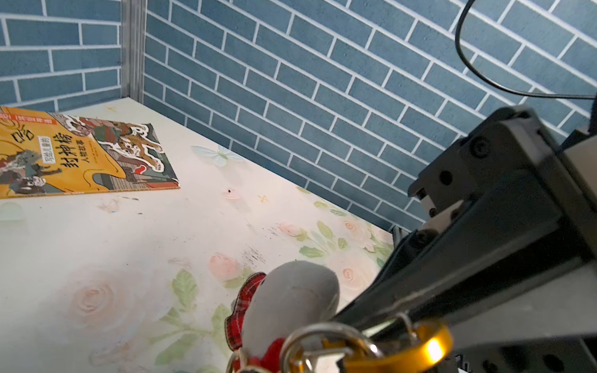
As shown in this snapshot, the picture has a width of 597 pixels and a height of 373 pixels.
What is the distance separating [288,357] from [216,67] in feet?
2.150

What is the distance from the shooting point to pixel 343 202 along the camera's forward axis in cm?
70.0

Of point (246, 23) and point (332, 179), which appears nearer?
point (246, 23)

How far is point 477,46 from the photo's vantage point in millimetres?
514

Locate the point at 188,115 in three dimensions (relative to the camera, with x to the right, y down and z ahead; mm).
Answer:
(-268, -156, 703)

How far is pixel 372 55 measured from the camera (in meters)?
0.560

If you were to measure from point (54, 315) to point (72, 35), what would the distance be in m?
0.491

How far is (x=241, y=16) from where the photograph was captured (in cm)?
59.2

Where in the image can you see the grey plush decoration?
(293, 295)

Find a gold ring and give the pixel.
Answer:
[398,357]

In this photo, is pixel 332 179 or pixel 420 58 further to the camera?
pixel 332 179

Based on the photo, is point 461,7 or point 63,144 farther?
point 461,7

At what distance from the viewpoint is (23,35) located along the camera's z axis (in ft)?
1.545

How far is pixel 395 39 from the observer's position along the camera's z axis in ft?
1.774

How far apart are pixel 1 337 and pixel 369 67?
0.629 m

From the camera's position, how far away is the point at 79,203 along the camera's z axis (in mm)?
379

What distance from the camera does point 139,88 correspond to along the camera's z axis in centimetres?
69.5

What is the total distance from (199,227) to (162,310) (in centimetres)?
14.0

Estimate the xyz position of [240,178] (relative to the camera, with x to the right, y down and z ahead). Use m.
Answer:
(-0.122, -0.012, 0.585)
